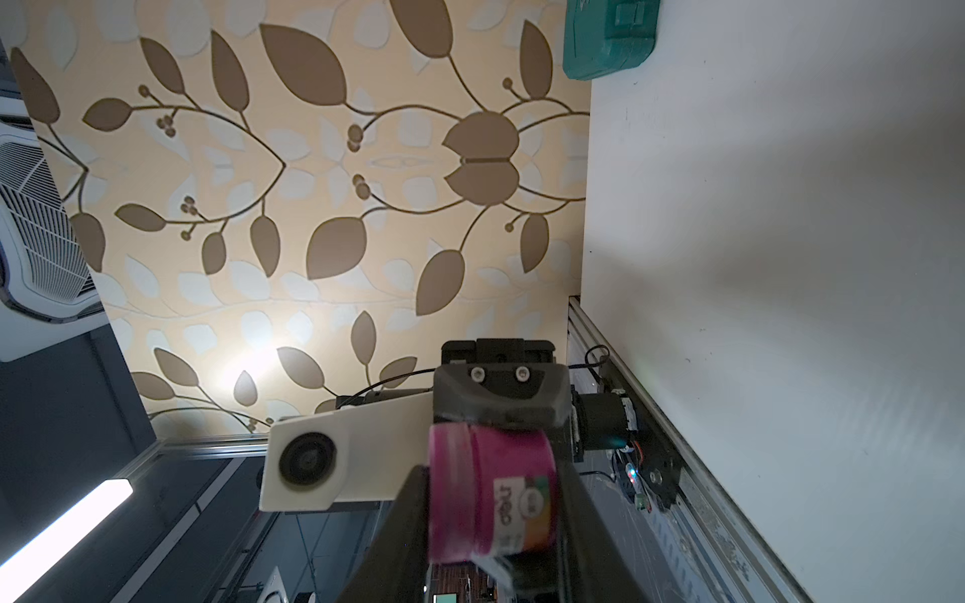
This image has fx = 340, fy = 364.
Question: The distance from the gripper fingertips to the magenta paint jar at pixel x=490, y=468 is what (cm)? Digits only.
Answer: 1.2

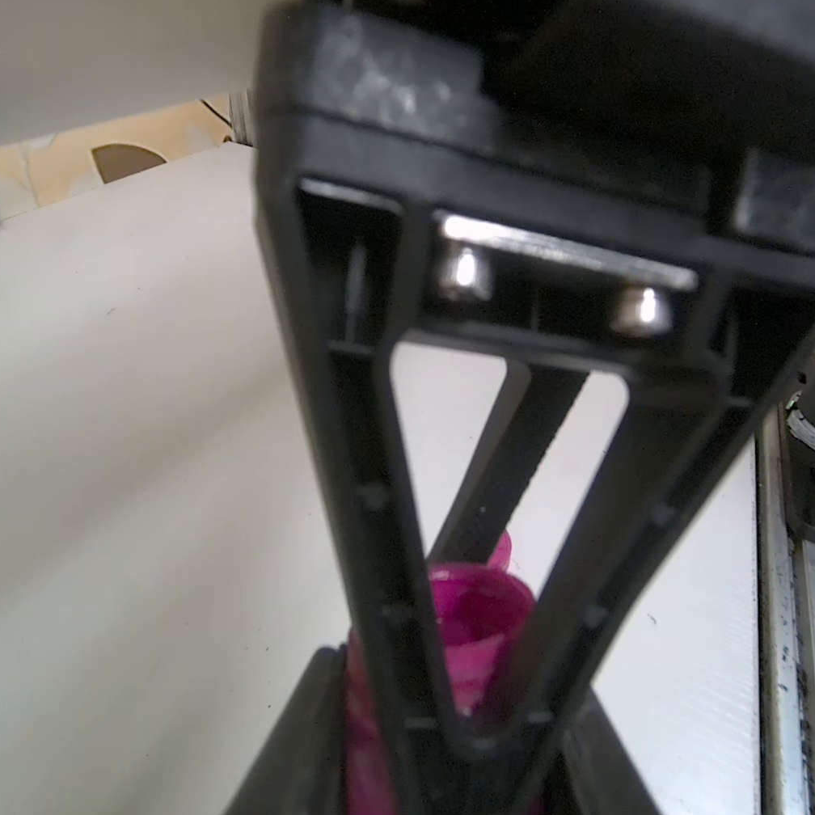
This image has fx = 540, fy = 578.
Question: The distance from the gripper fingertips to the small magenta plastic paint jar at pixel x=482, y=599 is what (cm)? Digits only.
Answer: 1.7

